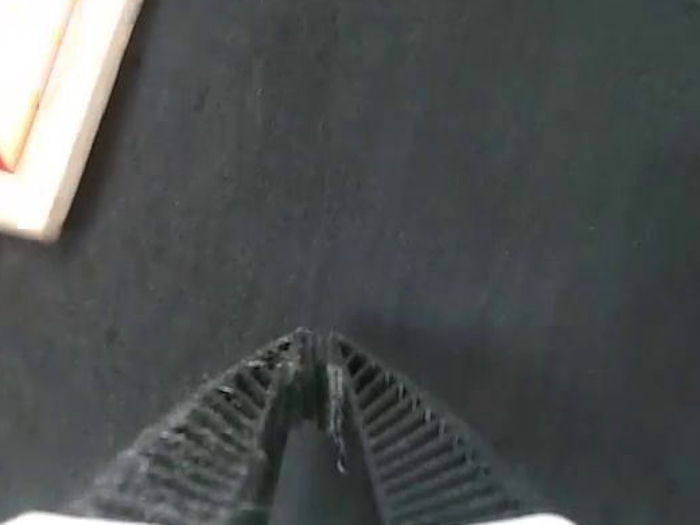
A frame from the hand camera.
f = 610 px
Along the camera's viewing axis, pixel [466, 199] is 16.1 cm out.
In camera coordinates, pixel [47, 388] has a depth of 15.0 cm.
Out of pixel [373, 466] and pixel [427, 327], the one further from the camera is pixel [427, 327].
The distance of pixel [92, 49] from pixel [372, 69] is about 7.3 cm.
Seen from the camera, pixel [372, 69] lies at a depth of 16.4 cm.
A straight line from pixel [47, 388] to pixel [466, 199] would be 11.5 cm long.
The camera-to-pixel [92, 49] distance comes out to 15.8 cm.
